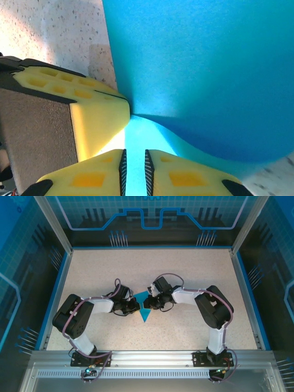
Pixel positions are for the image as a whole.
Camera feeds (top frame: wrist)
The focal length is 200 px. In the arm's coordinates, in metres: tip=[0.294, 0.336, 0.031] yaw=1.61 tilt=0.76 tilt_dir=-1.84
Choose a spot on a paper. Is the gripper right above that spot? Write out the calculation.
Paper: at (199, 46)
Spot straight below the gripper: (165, 138)
Gap right in the picture ≈ 0.016 m
Gap up in the picture ≈ 0.050 m
Picture right, in the arm's axes = (cos(yaw), sin(yaw)) = (cos(1.61), sin(1.61)) = (-0.039, 0.999)
Picture up, in the arm's axes = (-sin(yaw), cos(yaw)) = (-0.999, -0.039)
Move = gap right * picture right + gap up * picture up = 0.016 * (-0.039, 0.999) + 0.050 * (-0.999, -0.039) = (-0.051, 0.014) m
Goal = tip + move = (0.294, 0.336) + (-0.051, 0.014) = (0.243, 0.350) m
Length of the move = sqrt((-0.051)^2 + 0.014^2) = 0.053 m
Lined up (within 0.02 m)? 0.053 >= 0.02, so no
